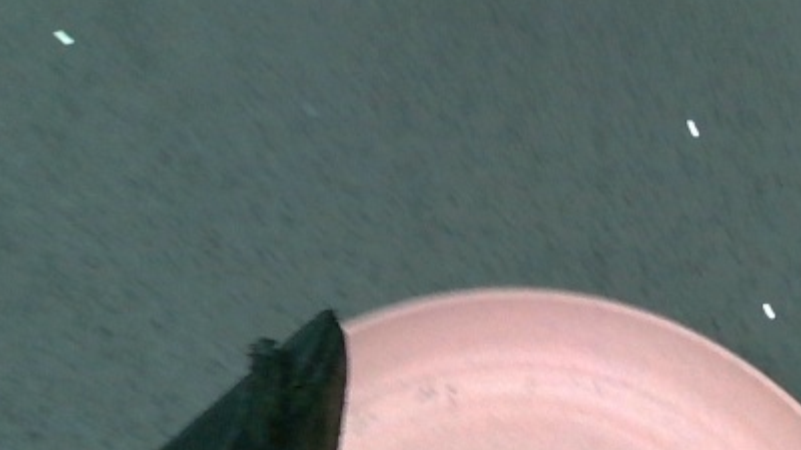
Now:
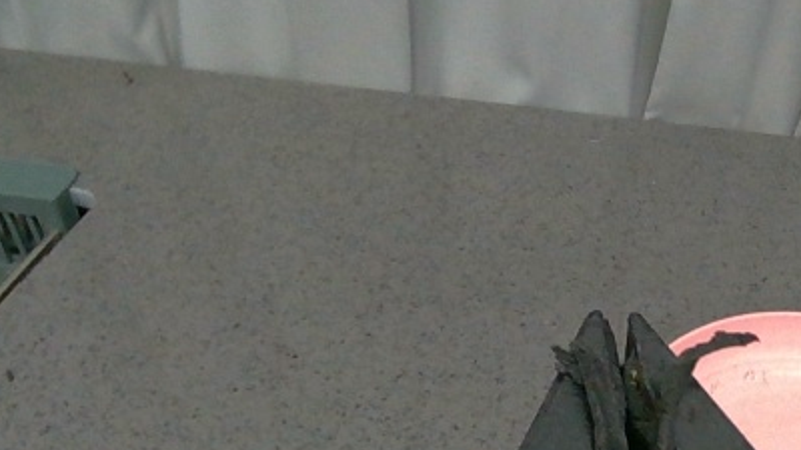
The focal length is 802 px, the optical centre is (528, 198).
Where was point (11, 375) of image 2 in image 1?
out of view
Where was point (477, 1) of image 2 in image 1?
out of view
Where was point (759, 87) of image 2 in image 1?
out of view
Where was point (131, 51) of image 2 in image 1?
out of view
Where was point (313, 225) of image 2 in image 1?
out of view
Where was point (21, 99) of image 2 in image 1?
out of view
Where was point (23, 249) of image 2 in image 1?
out of view
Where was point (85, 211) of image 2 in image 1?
out of view
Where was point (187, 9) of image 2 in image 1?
out of view
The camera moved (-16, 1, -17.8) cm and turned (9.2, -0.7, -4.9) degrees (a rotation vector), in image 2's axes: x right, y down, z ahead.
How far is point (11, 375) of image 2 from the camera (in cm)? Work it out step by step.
In image 1: out of view, so can't triangulate
Estimated depth: about 42.2 cm
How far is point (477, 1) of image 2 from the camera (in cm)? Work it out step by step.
In image 1: out of view, so can't triangulate
Estimated depth: about 63.8 cm
